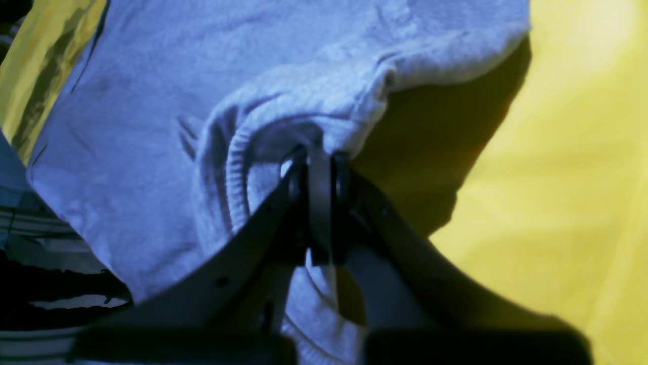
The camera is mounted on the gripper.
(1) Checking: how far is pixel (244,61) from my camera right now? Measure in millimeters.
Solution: 289 millimeters
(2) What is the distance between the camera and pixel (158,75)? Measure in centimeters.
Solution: 33.1 centimeters
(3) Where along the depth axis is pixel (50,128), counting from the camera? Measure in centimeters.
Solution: 38.8 centimeters
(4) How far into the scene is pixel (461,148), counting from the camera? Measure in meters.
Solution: 0.181 meters
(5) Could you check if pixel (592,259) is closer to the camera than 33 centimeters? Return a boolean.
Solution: True
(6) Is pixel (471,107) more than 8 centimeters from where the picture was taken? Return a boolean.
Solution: True
